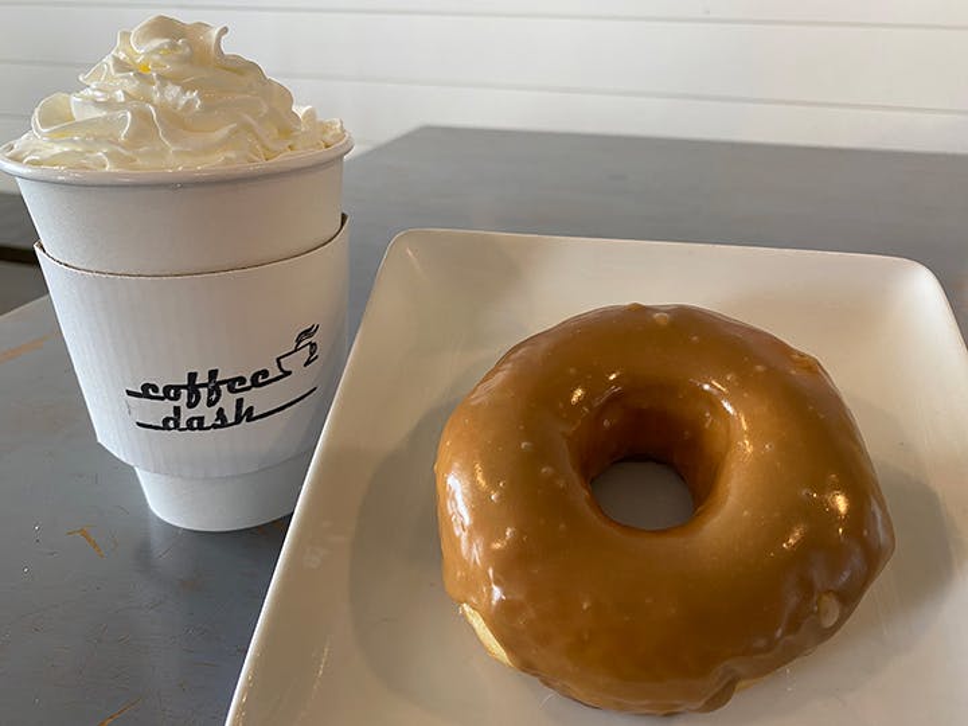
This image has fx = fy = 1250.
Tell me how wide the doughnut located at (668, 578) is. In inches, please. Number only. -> 3.9
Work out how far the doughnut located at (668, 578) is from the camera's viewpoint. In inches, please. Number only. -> 10.4
